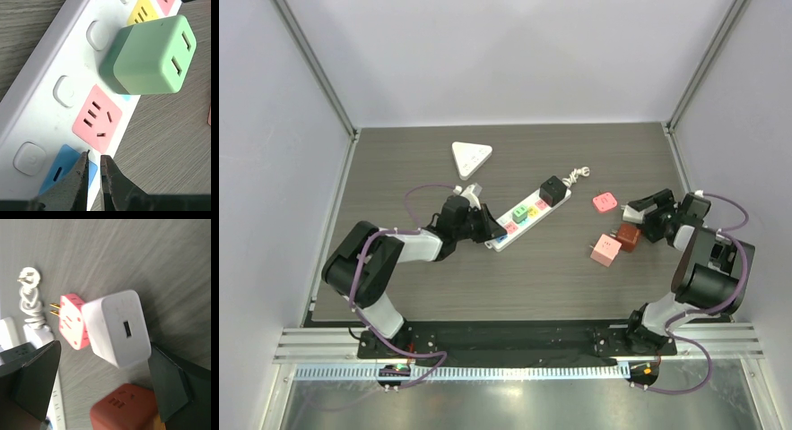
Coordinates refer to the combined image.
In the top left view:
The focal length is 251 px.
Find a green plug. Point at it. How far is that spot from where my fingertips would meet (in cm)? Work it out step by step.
Where the fingertips would meet: pixel (95, 158), depth ~ 14.9 cm
Green plug: pixel (152, 57), depth ~ 13.0 cm
Forward = object depth - fingertip depth = 13.0 - 14.9 = -1.9 cm
Right of the fingertips ~ 3.0 cm
Down from the fingertips ~ -5.5 cm
Total distance = sqrt(forward**2 + right**2 + down**2) = sqrt((-1.9)**2 + 3.0**2 + (-5.5)**2) = 6.5 cm
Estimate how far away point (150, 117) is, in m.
0.251
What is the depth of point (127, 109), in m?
0.179
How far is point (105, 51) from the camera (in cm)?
15.8
